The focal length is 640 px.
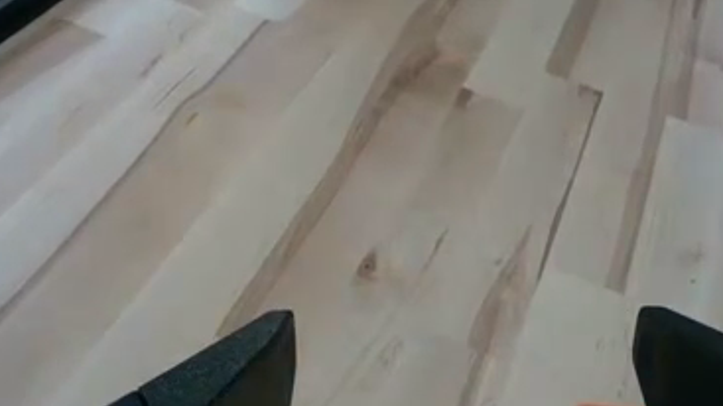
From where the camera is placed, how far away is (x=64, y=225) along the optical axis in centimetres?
33.6

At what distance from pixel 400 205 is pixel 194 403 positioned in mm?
285

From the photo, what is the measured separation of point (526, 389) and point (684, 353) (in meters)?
0.216

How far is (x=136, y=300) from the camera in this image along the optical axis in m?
0.310

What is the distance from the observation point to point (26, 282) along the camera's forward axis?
0.313m

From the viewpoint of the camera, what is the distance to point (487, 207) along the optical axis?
1.167 ft

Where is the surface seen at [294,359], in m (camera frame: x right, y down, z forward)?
(-0.011, 0.026, 0.108)

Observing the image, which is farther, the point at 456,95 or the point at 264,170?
the point at 456,95

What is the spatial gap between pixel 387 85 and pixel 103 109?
6.76 inches

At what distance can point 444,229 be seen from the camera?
34.5 centimetres

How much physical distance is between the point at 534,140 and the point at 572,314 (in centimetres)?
12.2

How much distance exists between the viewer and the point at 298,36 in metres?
0.443

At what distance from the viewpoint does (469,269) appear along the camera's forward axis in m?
0.330

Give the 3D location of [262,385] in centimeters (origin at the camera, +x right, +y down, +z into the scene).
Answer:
(-1.4, 2.6, 9.0)

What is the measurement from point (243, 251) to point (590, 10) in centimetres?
33.1

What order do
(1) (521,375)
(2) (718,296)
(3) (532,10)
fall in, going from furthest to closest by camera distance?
(3) (532,10) → (2) (718,296) → (1) (521,375)

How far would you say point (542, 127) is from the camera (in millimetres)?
399

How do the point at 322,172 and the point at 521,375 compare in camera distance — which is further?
the point at 322,172

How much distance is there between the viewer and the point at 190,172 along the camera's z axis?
0.362 m

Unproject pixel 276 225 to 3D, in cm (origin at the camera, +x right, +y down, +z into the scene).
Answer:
(-4.4, 1.2, 34.2)

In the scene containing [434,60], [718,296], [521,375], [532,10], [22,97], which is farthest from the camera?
[532,10]

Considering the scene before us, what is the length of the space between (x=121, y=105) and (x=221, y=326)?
164 millimetres

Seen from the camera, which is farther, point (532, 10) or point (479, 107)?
point (532, 10)
